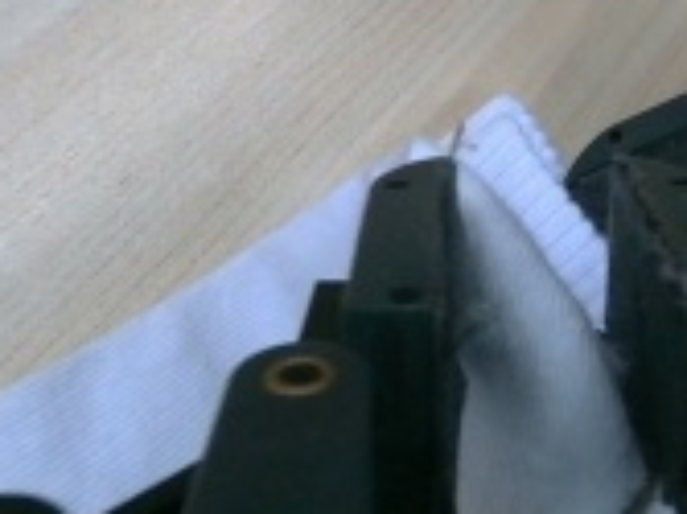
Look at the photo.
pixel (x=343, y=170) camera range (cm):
15.6
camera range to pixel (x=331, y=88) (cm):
16.0
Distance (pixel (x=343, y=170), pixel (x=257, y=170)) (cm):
1.5
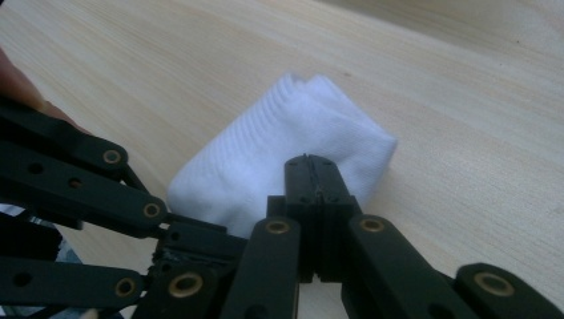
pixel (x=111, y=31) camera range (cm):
23.8
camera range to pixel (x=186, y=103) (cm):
19.4
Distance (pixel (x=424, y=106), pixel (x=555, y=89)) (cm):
5.2
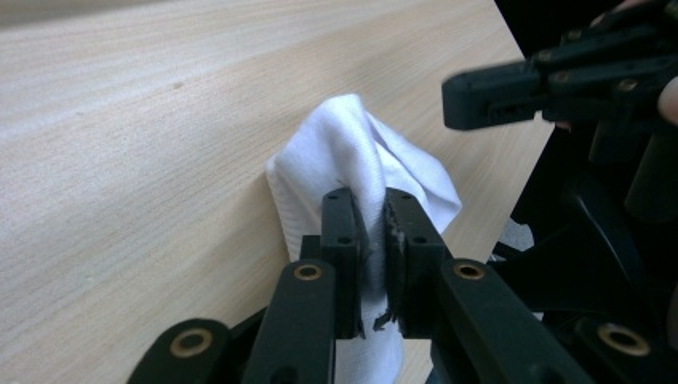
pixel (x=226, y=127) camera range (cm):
15.6
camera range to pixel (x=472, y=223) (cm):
25.8
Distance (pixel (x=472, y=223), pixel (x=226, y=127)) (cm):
18.9
